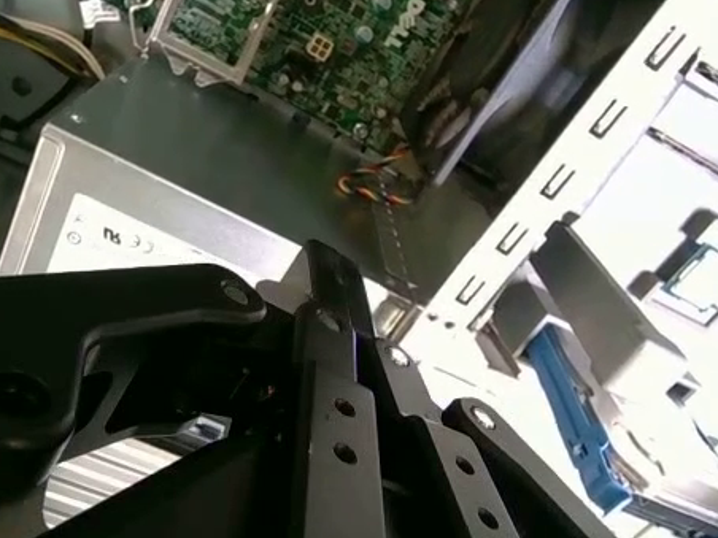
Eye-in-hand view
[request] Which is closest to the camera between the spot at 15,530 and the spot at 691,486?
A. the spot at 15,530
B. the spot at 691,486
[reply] A
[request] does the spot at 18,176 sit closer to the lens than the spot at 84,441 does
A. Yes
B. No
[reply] B
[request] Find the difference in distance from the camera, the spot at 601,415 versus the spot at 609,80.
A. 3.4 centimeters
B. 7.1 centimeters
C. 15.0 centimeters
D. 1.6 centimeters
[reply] C
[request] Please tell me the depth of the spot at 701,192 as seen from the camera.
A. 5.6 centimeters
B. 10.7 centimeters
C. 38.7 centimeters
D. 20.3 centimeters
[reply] C
